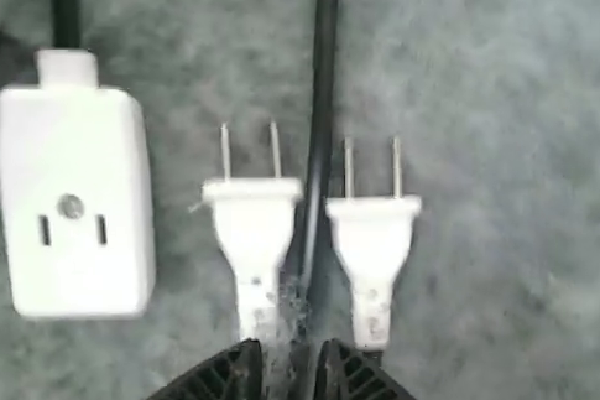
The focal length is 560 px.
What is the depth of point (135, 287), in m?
0.125
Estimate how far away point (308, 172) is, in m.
0.141
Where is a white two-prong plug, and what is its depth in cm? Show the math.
Location: (372, 227)
Endpoints: (333, 233), (408, 251)
Span in pixels = √((408 − 333)² + (251 − 233)²) = 77 px
Physical span ≈ 2.0 cm
Distance from the camera = focal length × physical span / span in pixels = 560 × 2.0 / 77 = 14.5 cm
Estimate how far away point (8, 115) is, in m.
0.117
